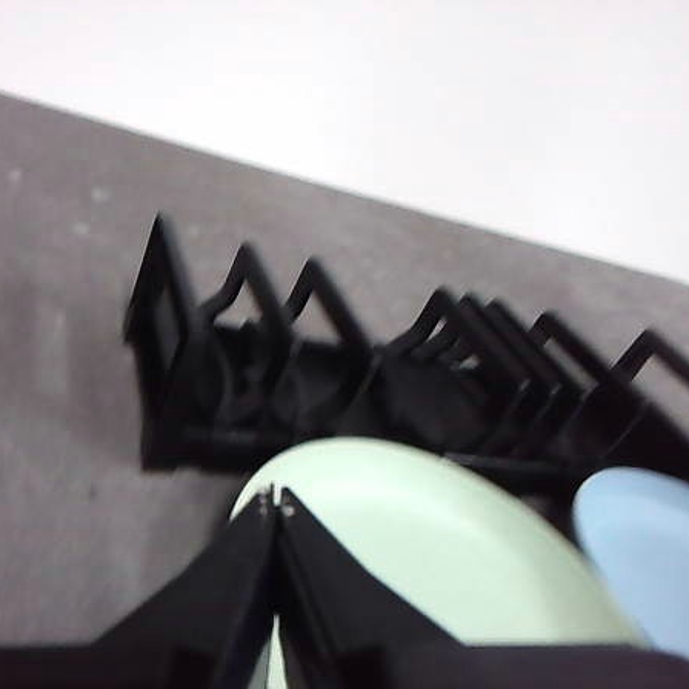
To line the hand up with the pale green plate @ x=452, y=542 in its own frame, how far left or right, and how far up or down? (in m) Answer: The alignment correction needed for the pale green plate @ x=452, y=542 in the gripper frame is 0.09 m right and 0.14 m down.
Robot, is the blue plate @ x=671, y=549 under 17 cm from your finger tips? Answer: no
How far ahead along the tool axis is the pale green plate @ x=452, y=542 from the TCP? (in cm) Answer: Approximately 20 cm.
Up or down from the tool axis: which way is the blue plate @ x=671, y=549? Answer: For pointing at the blue plate @ x=671, y=549, the required vertical shift in the gripper's own frame is down.
